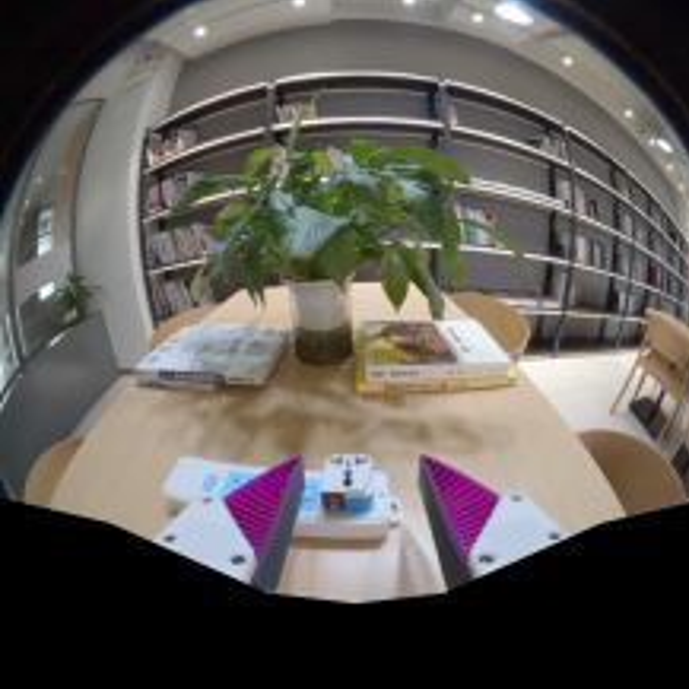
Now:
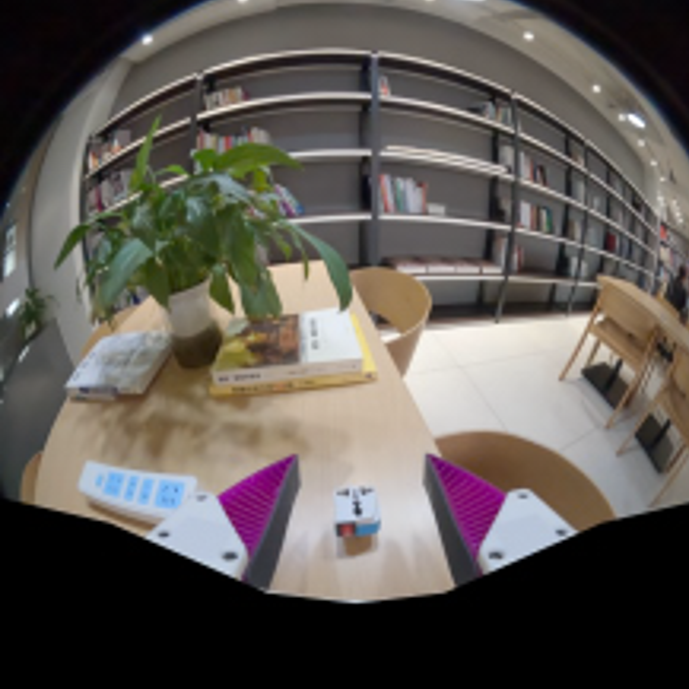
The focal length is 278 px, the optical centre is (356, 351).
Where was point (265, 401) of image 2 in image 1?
[421, 400]
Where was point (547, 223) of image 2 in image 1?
[600, 258]
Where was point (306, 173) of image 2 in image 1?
hidden
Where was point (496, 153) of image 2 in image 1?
[554, 188]
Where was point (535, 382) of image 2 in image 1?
[589, 415]
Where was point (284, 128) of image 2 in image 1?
hidden
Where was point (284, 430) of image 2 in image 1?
[452, 426]
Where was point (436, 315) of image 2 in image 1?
hidden
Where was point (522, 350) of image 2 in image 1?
[577, 385]
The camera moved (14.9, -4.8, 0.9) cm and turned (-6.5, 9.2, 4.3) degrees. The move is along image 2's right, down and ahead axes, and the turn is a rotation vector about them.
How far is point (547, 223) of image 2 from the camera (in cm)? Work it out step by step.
Same point in image 1: (600, 258)
Lens distortion: too large to triangulate
Estimated depth ≈ 184.2 cm
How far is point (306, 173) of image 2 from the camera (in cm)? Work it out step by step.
Same point in image 1: hidden, so can't triangulate
Estimated depth ≈ 155.3 cm
